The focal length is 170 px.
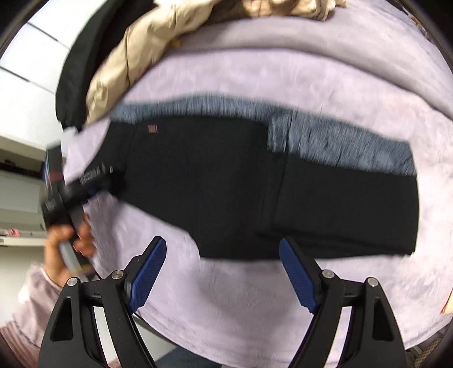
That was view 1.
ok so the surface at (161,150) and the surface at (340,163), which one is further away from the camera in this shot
surface at (161,150)
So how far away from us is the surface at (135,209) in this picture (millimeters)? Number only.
279
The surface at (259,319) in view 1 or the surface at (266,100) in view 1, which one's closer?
surface at (259,319) in view 1
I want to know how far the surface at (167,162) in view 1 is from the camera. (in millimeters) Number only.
264
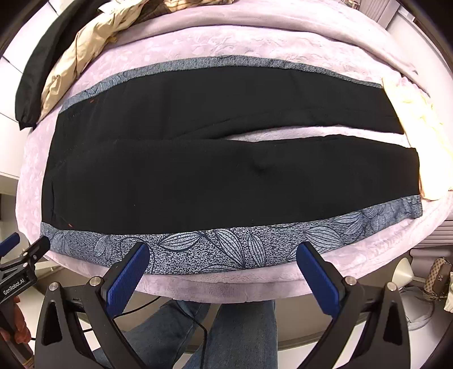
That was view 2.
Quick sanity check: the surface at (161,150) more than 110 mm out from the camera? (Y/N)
Y
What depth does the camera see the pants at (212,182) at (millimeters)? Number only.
199
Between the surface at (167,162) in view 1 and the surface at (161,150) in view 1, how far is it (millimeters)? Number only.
28
